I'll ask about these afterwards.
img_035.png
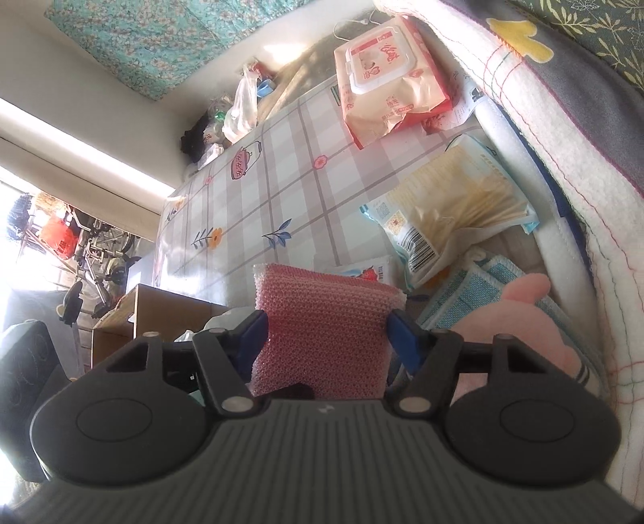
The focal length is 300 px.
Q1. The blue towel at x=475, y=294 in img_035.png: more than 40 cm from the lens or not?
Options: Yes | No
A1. No

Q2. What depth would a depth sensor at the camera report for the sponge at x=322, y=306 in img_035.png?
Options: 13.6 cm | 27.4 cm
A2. 13.6 cm

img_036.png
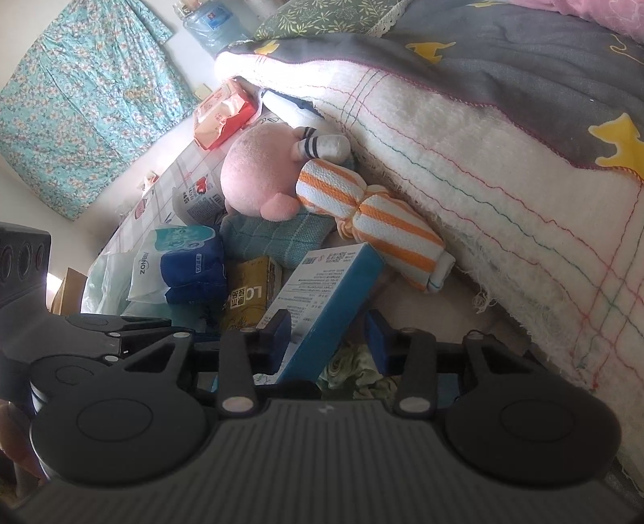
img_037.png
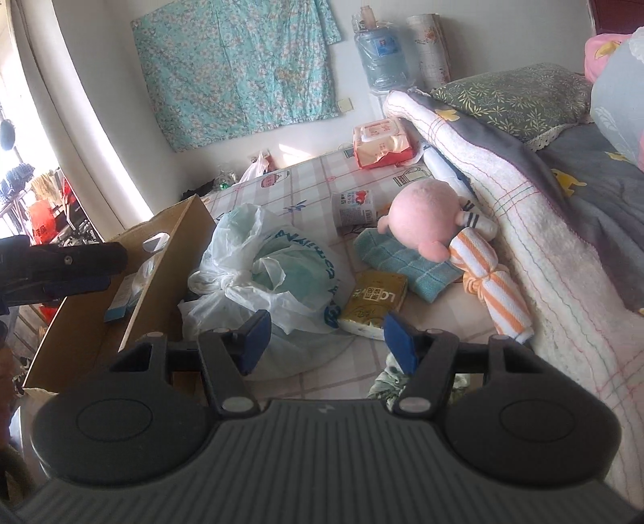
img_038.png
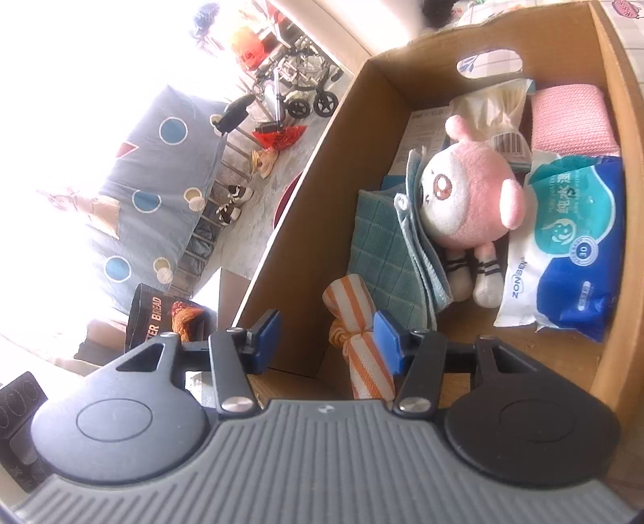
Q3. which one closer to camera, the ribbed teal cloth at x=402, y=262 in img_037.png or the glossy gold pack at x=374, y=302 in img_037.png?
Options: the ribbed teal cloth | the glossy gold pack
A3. the glossy gold pack

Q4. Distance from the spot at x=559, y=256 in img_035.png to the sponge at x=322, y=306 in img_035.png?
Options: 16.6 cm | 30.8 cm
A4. 16.6 cm

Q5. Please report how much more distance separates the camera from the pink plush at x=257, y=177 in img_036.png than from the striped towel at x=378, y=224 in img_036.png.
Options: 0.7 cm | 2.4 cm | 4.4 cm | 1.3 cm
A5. 4.4 cm

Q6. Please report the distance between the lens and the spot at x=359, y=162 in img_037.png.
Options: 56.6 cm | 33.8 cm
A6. 56.6 cm

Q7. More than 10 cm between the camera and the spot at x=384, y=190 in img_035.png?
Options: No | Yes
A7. Yes

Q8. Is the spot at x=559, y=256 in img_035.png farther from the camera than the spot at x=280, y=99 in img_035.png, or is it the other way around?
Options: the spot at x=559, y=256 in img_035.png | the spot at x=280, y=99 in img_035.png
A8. the spot at x=280, y=99 in img_035.png

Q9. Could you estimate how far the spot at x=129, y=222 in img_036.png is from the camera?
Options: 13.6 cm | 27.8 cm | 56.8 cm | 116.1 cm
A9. 56.8 cm

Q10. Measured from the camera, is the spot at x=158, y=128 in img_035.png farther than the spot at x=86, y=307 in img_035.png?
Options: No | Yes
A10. No

